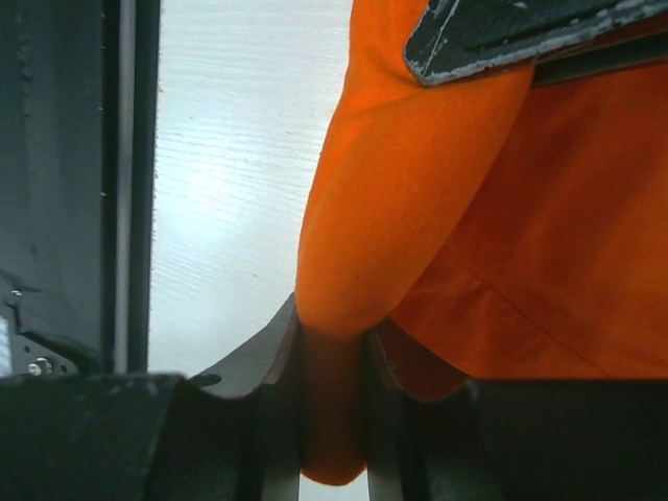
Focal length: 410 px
- Compute the norm of the vector from the spot at x=395, y=275 to the spot at x=222, y=76.
[A] 22.7 centimetres
[B] 14.6 centimetres
- B
- Compute the norm of the vector from the spot at x=642, y=275 to the spot at x=488, y=76.
[A] 6.8 centimetres
[B] 9.6 centimetres
- B
- Compute the norm of the vector from the spot at x=193, y=427 to the spot at x=8, y=266.
[A] 58.3 centimetres
[B] 33.4 centimetres
[C] 19.1 centimetres
[D] 11.0 centimetres
- B
- Determine whether the spot at x=8, y=266 is positioned at a distance of less than 70 centimetres from the camera.
[A] No
[B] Yes
- B
- Distance of the spot at x=395, y=275 from the lens?
[A] 4.6 centimetres
[B] 46.3 centimetres
[C] 10.0 centimetres
[D] 21.5 centimetres
- C
